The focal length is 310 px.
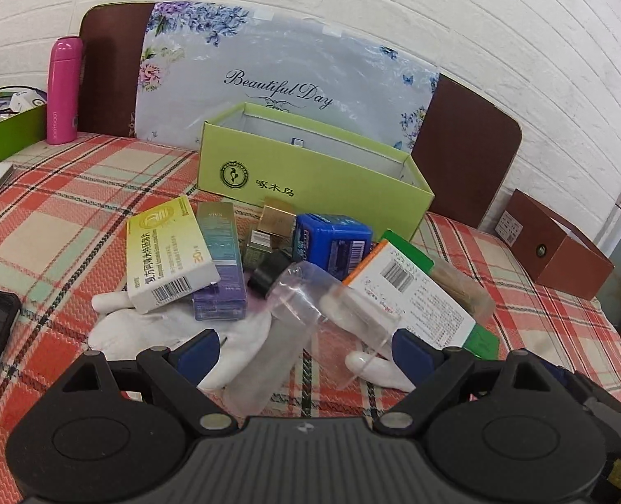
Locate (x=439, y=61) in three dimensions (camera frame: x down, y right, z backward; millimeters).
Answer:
(-325, 220, -413)

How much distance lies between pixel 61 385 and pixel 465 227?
592mm

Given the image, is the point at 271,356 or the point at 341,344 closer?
the point at 271,356

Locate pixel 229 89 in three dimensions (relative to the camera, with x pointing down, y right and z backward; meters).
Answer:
(-0.260, -0.127, -0.426)

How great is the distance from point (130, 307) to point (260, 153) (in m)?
0.214

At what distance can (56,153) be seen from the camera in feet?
1.114

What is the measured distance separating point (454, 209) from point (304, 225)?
15.98 inches

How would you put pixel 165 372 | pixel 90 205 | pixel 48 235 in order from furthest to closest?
1. pixel 90 205
2. pixel 48 235
3. pixel 165 372

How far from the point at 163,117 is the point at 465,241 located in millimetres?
558

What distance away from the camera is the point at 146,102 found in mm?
424

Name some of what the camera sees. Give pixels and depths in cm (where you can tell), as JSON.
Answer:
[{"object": "floral bag", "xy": [285, 82], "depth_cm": 42.3}, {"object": "brown box", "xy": [556, 247], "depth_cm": 40.3}, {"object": "pink bottle", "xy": [62, 91]}, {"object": "green tray", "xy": [9, 128]}, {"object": "white barcoded box", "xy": [408, 296], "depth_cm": 24.4}, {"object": "yellow-white medicine box", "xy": [167, 253], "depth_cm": 20.9}]

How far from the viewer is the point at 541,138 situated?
0.475m

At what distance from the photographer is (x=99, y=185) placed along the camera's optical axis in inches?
12.14

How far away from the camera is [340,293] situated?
23.7 cm

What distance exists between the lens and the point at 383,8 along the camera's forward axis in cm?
36.6

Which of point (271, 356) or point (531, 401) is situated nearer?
point (531, 401)

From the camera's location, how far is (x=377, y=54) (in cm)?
39.6

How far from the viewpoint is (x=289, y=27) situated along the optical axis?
0.371 meters
